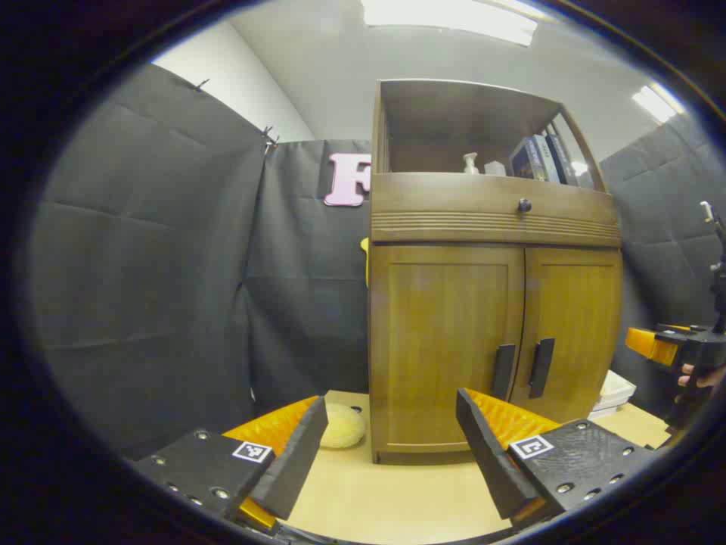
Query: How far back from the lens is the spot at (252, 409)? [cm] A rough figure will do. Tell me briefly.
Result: About 85 centimetres.
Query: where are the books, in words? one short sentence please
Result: the books are on the open shelf at the top of the wooden cabinet.
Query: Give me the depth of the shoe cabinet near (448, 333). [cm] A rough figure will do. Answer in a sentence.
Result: I'd estimate 46 centimetres.
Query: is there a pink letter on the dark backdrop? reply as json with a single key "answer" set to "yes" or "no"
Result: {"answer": "yes"}
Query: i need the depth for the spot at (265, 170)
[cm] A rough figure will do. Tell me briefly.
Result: 117 centimetres or so.
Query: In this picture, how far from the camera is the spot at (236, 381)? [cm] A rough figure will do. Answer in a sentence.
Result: That's 83 centimetres.
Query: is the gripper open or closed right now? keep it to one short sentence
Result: the gripper is open.
